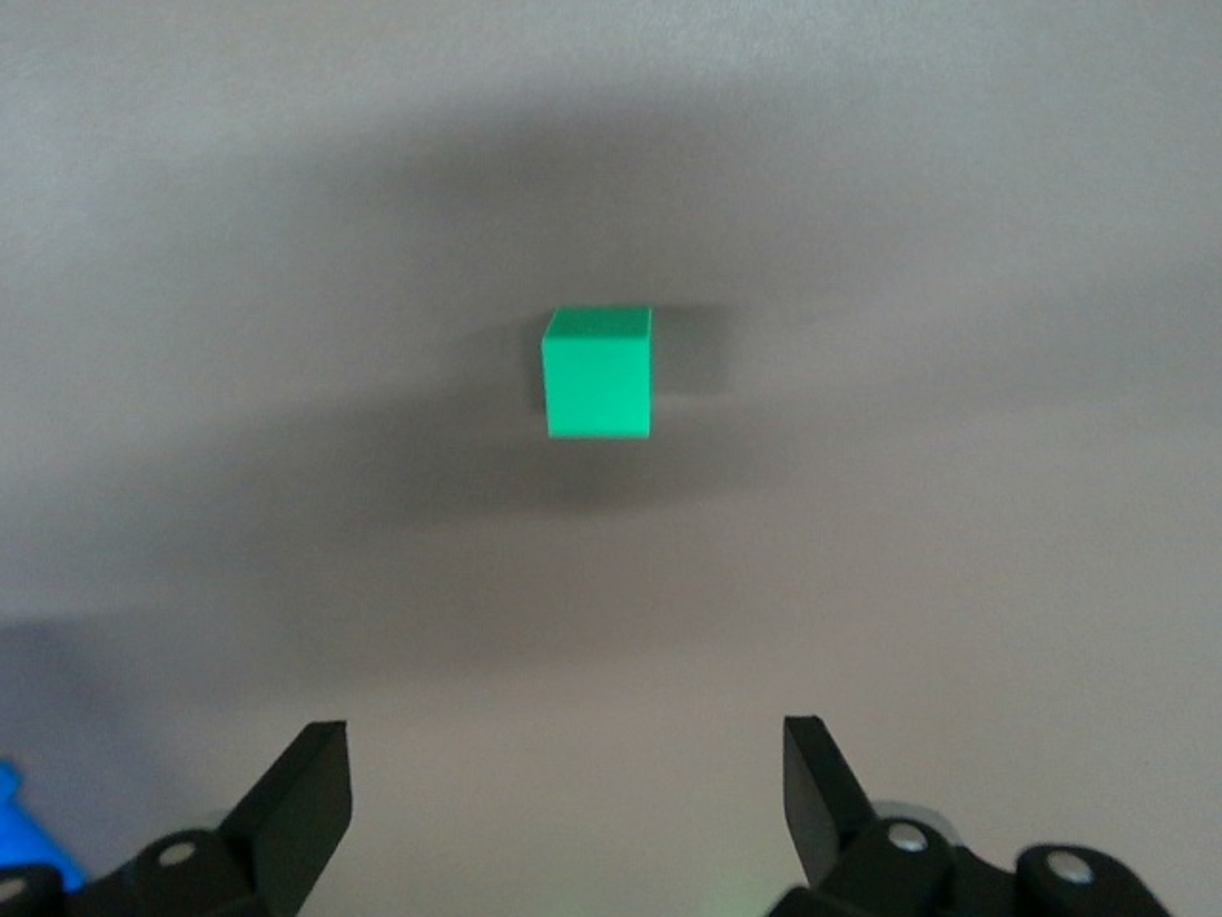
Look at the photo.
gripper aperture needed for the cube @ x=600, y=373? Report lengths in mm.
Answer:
approx. 37 mm
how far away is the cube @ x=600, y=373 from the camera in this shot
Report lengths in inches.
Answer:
approx. 10 in
